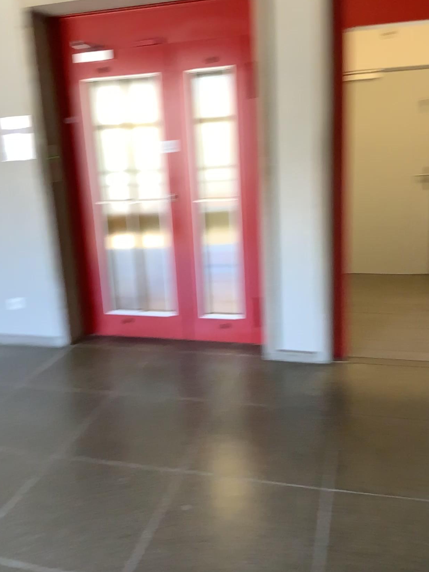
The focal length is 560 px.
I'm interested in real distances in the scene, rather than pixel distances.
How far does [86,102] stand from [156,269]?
52.1 inches

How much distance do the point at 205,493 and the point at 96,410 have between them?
103 cm

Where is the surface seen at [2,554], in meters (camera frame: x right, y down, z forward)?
(-0.82, 1.03, 2.17)

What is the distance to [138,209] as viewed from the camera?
13.5 feet

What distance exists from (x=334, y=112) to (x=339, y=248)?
837mm

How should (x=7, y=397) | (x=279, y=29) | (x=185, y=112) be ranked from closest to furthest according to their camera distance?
(x=279, y=29) < (x=7, y=397) < (x=185, y=112)

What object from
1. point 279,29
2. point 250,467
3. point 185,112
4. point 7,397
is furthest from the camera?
point 185,112

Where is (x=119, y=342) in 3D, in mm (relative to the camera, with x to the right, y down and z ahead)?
(-737, 439, 4350)

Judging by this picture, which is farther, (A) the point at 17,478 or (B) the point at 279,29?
(B) the point at 279,29

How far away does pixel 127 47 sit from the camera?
3.78m

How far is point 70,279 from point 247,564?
2.76 metres

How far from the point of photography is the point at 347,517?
7.45 ft

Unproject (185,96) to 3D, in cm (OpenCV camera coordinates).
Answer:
(-20, -130, 376)

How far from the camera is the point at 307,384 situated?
344cm

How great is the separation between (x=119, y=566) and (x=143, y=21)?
10.7 feet

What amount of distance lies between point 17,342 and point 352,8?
338 cm

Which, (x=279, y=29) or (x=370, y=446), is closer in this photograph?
(x=370, y=446)

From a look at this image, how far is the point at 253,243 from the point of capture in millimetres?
3914

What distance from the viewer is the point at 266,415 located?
10.1 feet

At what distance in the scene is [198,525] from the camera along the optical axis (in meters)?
2.26

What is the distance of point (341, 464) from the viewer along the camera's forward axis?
260 centimetres

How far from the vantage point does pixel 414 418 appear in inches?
118

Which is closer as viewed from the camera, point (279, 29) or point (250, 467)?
point (250, 467)
